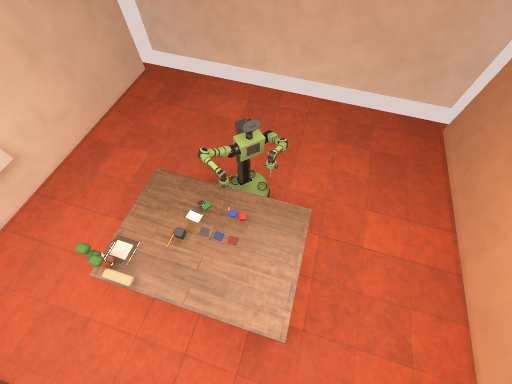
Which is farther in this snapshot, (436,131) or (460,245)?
(436,131)

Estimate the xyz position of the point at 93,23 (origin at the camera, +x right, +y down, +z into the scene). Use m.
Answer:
(-2.388, -2.476, 3.500)

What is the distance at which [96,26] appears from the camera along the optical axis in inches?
140.00

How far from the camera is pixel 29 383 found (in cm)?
225.9

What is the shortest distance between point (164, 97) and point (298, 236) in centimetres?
366.1

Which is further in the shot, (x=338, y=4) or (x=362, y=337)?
(x=338, y=4)

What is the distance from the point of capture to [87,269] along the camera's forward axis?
2793mm

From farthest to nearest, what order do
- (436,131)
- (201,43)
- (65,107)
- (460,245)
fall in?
(201,43) > (436,131) > (65,107) > (460,245)

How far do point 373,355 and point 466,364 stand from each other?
3.016ft

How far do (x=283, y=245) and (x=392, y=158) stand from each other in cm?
262.6

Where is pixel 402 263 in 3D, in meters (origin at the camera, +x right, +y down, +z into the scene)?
(1.771, 0.864, 2.880)

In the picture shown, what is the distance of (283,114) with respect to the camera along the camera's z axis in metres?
4.160

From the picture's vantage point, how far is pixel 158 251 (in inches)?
82.99

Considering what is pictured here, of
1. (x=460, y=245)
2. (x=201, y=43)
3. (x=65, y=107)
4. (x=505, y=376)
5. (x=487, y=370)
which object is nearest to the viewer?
(x=505, y=376)

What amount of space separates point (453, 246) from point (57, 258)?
486.5 centimetres

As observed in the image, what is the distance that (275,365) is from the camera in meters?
2.355

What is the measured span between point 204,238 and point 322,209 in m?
1.744

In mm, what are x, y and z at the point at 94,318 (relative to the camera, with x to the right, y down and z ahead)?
(-1722, 1349, 2540)

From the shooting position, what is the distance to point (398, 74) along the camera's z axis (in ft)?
13.421

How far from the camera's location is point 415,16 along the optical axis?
3.388 meters

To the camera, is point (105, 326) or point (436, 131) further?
point (436, 131)

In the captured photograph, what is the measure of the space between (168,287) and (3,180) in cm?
272.0

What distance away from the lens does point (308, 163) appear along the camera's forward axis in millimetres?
3626
